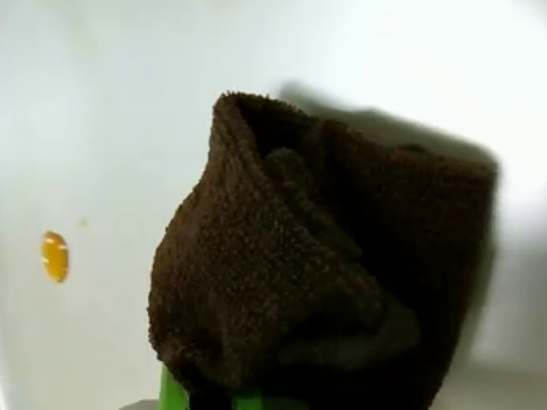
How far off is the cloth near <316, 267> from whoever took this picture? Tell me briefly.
In this image, the depth of the cloth near <316, 267> is roughly 4.2 inches.
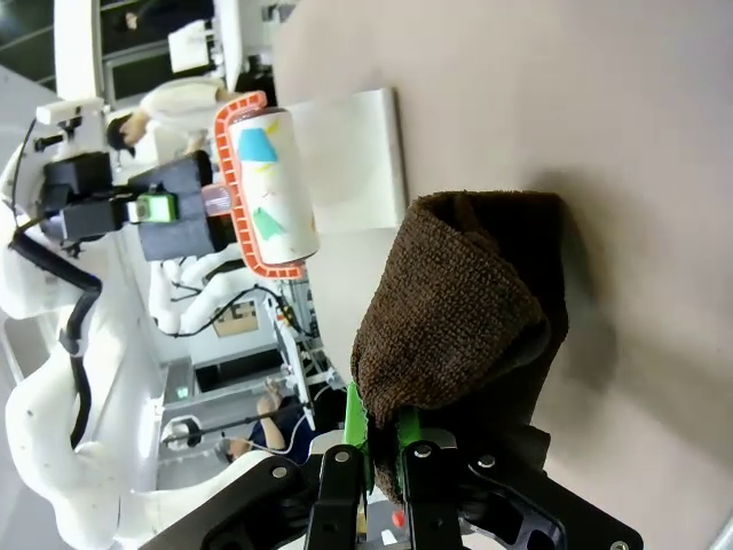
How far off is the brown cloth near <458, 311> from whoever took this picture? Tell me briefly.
In this image, the depth of the brown cloth near <458, 311> is roughly 4.4 inches.
